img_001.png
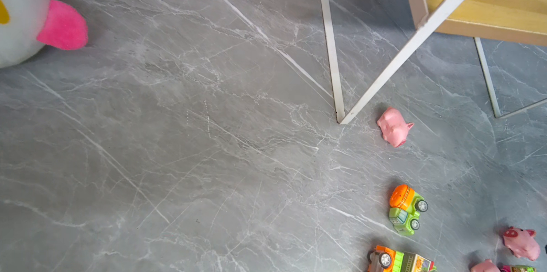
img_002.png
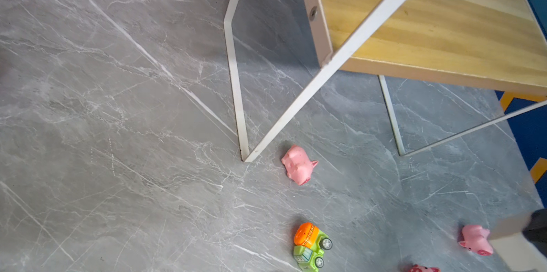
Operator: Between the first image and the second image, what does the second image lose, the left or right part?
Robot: left
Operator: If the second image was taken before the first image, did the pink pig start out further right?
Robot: no
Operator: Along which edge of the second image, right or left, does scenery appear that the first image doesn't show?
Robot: right
